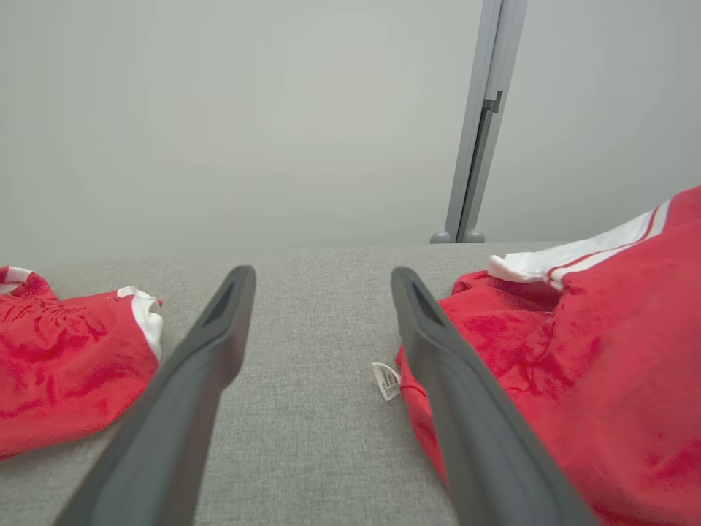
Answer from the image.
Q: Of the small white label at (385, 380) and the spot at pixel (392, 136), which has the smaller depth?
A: small white label at (385, 380)
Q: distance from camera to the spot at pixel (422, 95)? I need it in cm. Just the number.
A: 59.8
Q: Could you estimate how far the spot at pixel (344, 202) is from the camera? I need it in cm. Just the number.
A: 68.8
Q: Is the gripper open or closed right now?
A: The gripper is open, with a clear gap between its two fingers.
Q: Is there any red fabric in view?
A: Yes, there is red fabric in view.
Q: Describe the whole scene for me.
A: Two grey gripper fingers reach over a grey, fabric-like surface with a red and white cloth item on each side. The item on the right has a small white tag sticking out. Behind the surface are pale panels with a metal upright between them.
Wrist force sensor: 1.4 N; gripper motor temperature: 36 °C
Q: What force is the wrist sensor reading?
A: 1.4 N
